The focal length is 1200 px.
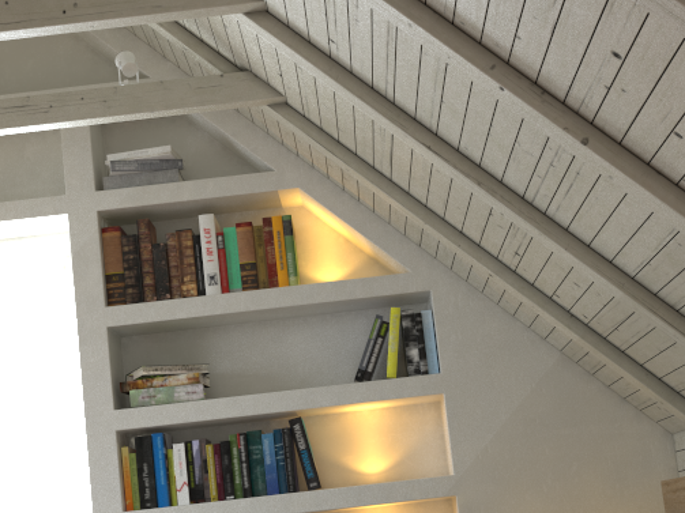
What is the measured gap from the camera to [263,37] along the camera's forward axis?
2.91 m

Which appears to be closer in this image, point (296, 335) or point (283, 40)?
point (283, 40)

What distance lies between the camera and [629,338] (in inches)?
122

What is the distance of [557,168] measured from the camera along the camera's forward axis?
2440 millimetres

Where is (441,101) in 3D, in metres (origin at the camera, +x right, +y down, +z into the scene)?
(0.21, -0.33, 2.58)

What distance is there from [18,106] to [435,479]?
5.40 ft

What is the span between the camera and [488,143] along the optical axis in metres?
2.60

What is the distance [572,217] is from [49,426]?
7.28ft

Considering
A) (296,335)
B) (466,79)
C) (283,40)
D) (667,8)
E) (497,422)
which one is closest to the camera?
(667,8)

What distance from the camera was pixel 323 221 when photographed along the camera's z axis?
4.08 metres

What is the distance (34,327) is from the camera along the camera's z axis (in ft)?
13.7

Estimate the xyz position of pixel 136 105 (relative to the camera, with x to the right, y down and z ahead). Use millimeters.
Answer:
(-573, -417, 3406)

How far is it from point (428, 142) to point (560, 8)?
92 centimetres

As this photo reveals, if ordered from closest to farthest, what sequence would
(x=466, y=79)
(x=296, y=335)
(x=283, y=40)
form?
(x=466, y=79)
(x=283, y=40)
(x=296, y=335)

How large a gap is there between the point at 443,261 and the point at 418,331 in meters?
0.23

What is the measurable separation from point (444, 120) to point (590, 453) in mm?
1462

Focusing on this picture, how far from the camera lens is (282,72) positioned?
321 cm

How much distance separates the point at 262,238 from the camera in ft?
12.8

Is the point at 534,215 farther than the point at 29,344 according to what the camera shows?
No

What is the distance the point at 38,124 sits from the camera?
134 inches

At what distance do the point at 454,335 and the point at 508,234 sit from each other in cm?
78

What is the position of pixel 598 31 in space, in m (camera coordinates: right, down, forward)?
(0.39, -0.34, 1.85)
